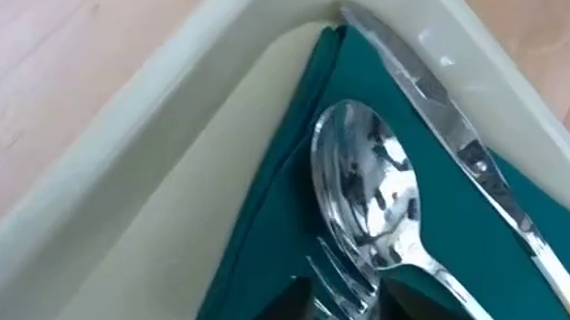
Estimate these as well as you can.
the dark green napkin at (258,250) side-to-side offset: 2 centimetres to the left.
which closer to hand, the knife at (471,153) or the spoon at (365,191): The spoon.
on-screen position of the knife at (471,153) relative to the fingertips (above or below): Above.
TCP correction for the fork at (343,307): 1 centimetre to the right, 2 centimetres down.
